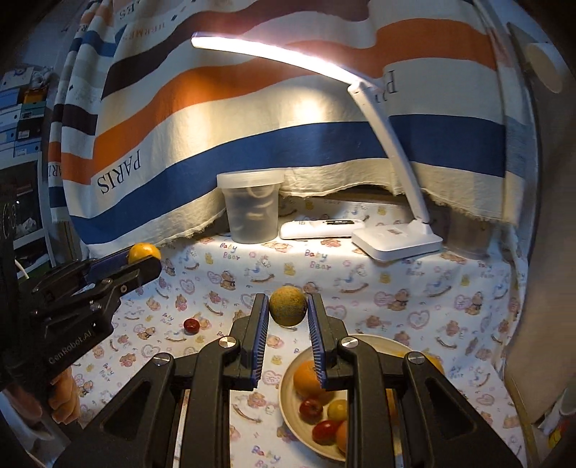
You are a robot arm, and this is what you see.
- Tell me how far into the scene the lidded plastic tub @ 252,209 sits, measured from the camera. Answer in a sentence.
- From where the picture was taken, the lidded plastic tub @ 252,209 is about 31.3 cm away.
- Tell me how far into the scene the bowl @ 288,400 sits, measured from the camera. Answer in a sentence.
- From where the picture was taken, the bowl @ 288,400 is about 20.7 cm away.
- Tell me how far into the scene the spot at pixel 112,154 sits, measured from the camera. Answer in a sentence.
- From where the picture was taken, the spot at pixel 112,154 is about 28.8 cm away.
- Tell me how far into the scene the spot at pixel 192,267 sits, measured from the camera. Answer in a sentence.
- From where the picture was taken, the spot at pixel 192,267 is about 35.3 cm away.
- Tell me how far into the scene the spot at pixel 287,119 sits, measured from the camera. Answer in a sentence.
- From where the picture was taken, the spot at pixel 287,119 is about 29.6 cm away.
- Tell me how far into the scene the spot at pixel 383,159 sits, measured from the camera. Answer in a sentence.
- From where the picture was taken, the spot at pixel 383,159 is about 32.3 cm away.
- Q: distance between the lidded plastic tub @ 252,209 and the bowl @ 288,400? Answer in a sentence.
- The actual distance between the lidded plastic tub @ 252,209 and the bowl @ 288,400 is close to 25.7 cm.
